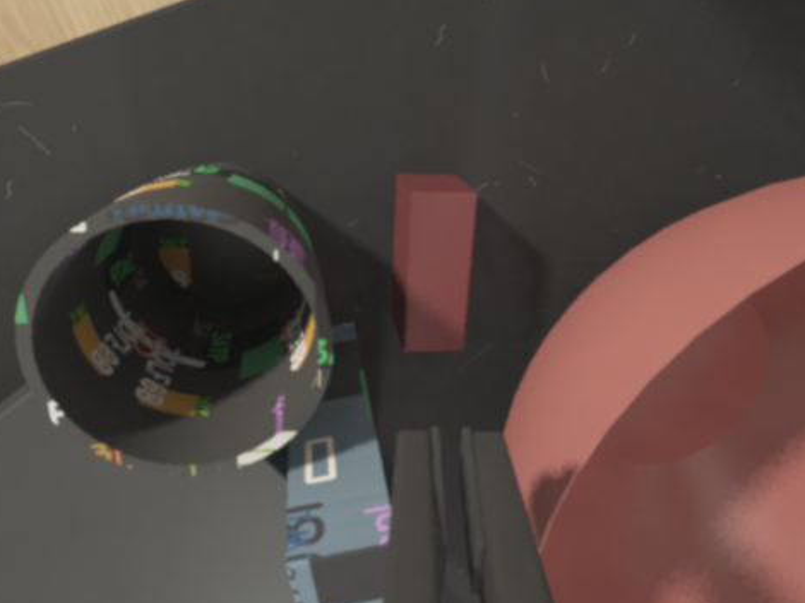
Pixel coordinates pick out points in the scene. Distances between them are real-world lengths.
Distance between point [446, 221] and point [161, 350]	10.3 cm
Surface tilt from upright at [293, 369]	3 degrees
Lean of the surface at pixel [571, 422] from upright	1 degree
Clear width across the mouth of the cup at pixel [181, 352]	6.4 cm
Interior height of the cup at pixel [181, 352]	9.6 cm
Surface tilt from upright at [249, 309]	7 degrees
